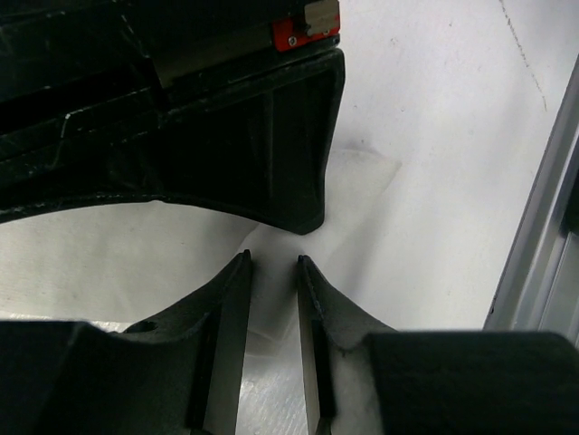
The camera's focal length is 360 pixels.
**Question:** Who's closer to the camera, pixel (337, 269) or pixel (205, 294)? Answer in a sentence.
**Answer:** Looking at pixel (337, 269) and pixel (205, 294), what sits nearer the lens is pixel (205, 294).

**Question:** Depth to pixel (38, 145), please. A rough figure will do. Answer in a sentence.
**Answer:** Looking through the camera, pixel (38, 145) is about 70 millimeters away.

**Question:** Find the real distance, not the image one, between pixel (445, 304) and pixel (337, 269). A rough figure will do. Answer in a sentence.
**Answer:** As the crow flies, pixel (445, 304) to pixel (337, 269) is 67 millimeters.

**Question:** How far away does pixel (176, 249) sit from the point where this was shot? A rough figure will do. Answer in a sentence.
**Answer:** Pixel (176, 249) lies at roughly 161 millimeters from the camera.

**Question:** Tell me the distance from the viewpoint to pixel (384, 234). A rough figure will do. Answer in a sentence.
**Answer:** Pixel (384, 234) lies at roughly 188 millimeters from the camera.

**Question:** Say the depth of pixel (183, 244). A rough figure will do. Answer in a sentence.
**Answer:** The image puts pixel (183, 244) at a depth of 162 millimeters.

